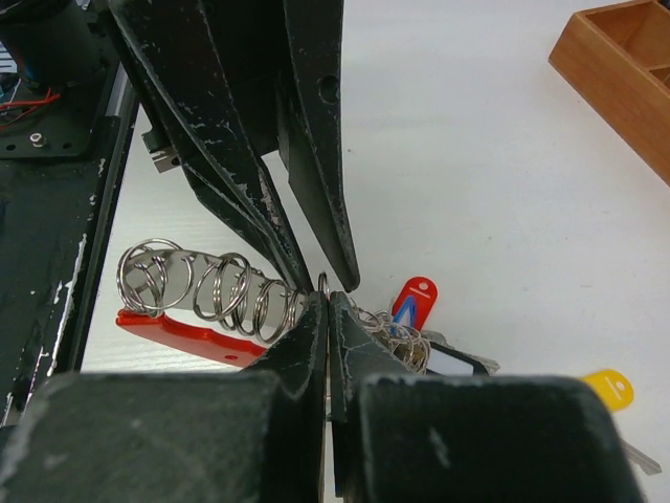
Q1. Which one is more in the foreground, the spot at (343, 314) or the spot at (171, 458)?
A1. The spot at (171, 458)

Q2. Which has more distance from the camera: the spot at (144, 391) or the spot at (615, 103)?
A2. The spot at (615, 103)

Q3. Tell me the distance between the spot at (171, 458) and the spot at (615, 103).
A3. 43.3 cm

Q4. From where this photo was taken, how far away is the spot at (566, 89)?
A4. 38.1 cm

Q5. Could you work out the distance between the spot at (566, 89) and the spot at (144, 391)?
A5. 45.0 cm

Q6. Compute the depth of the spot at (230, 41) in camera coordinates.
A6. 13.2 cm

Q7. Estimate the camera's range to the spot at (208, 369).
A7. 23.8 cm

